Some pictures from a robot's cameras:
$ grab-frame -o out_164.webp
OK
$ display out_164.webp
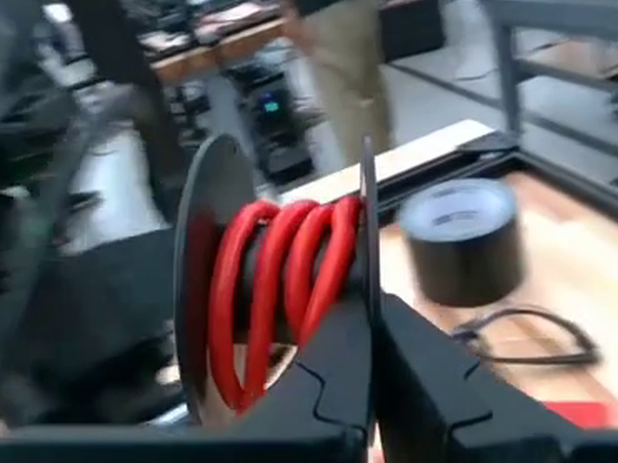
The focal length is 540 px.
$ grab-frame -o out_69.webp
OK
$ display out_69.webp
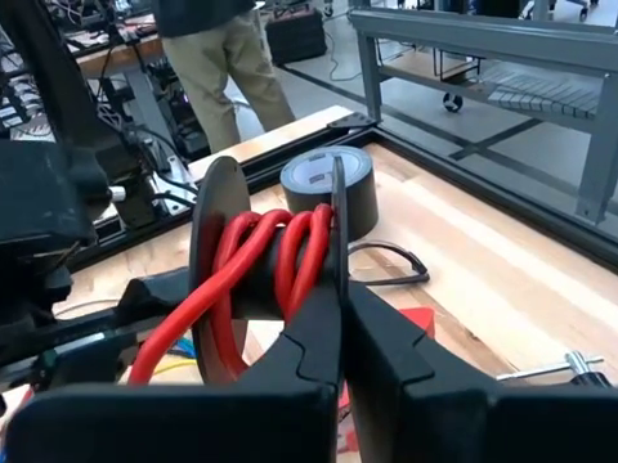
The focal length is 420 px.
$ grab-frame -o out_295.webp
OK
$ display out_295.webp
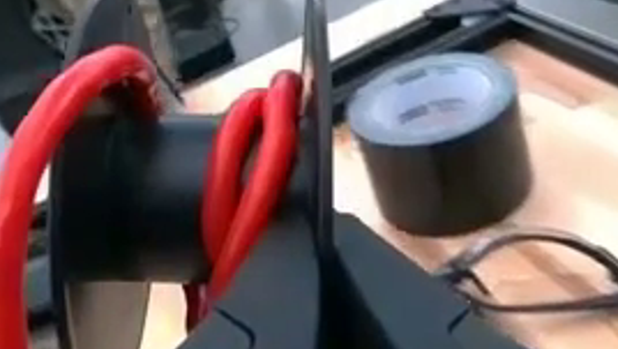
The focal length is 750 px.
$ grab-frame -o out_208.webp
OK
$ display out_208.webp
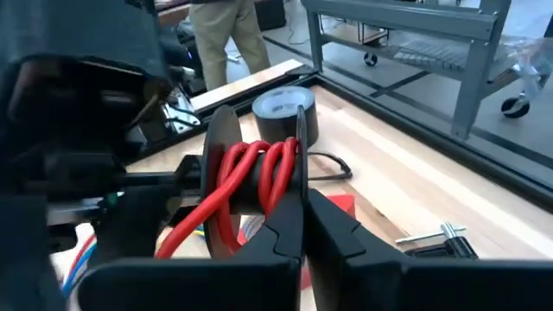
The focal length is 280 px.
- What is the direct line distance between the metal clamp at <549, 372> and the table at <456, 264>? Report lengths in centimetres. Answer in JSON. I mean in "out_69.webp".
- {"result_cm": 13.3}
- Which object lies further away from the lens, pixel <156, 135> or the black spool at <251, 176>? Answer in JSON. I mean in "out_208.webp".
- {"result": "pixel <156, 135>"}
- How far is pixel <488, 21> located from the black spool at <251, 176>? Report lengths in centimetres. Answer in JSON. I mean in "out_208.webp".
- {"result_cm": 121.4}
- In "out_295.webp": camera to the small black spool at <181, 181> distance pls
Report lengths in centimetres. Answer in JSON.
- {"result_cm": 12.3}
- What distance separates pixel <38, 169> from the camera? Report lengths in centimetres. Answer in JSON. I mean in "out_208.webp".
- {"result_cm": 10.6}
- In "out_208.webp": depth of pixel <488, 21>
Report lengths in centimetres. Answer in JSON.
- {"result_cm": 95.2}
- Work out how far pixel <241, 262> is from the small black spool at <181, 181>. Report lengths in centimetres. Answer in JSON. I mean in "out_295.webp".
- {"result_cm": 2.1}
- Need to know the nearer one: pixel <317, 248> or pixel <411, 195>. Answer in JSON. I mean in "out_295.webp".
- {"result": "pixel <317, 248>"}
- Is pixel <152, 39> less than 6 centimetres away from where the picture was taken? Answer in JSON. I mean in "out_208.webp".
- {"result": false}
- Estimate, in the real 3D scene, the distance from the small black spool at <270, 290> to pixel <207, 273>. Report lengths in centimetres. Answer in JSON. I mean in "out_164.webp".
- {"result_cm": 1.4}
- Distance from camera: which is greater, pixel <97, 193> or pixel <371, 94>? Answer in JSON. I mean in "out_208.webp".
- {"result": "pixel <371, 94>"}
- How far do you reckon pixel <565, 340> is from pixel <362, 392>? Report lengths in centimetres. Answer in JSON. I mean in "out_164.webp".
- {"result_cm": 39.8}
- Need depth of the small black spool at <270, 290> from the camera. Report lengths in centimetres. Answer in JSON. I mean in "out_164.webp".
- {"result_cm": 10.8}
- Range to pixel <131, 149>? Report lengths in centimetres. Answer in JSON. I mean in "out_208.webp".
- {"result_cm": 14.1}
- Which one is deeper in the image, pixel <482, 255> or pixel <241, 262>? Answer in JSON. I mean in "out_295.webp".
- {"result": "pixel <482, 255>"}
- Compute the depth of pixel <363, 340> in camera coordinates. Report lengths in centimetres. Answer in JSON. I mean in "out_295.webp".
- {"result_cm": 7.9}
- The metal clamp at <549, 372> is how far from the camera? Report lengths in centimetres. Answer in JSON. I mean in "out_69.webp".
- {"result_cm": 30.8}
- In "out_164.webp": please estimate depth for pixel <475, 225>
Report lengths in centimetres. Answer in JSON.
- {"result_cm": 45.3}
